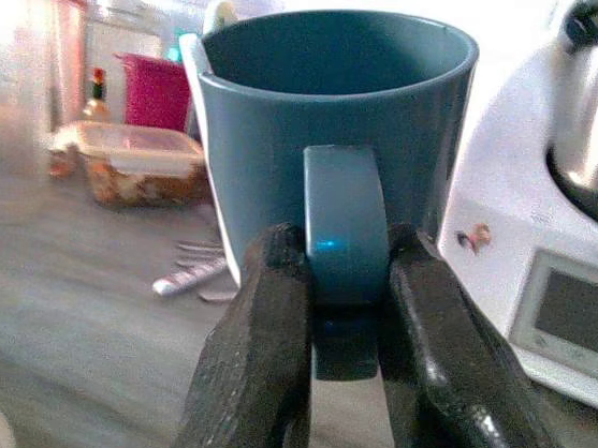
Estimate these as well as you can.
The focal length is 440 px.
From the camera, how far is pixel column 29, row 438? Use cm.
approx. 19.7 centimeters

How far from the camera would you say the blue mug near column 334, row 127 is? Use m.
approx. 0.093 meters

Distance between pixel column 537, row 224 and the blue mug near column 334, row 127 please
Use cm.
approx. 28.8 centimeters

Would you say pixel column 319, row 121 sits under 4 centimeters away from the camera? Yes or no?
no

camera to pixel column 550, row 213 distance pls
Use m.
approx. 0.328 meters

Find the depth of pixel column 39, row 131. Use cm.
approx. 37.9 centimeters

